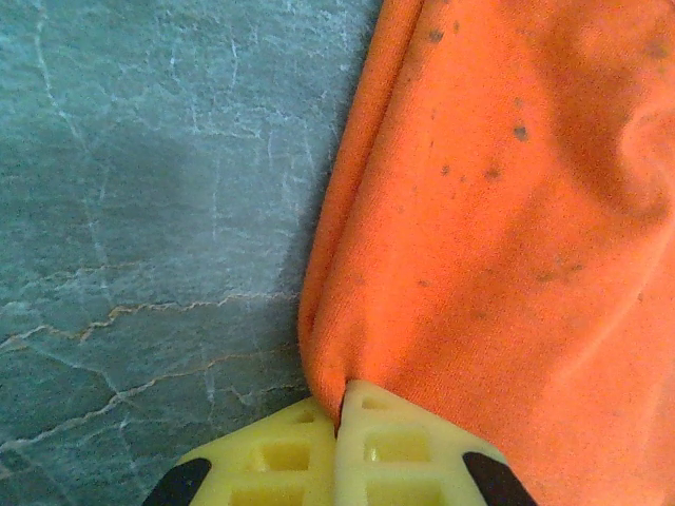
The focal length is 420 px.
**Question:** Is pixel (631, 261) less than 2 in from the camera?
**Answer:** nope

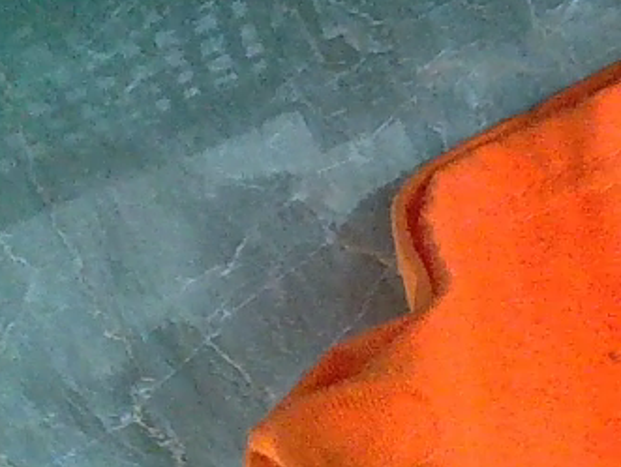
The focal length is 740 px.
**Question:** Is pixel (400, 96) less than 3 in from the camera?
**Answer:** nope

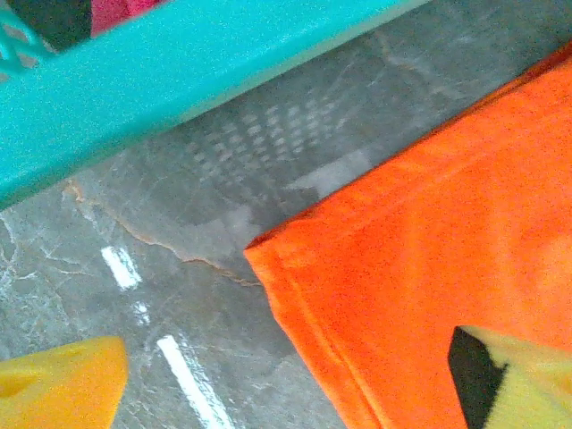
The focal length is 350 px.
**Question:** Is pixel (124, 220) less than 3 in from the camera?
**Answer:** nope

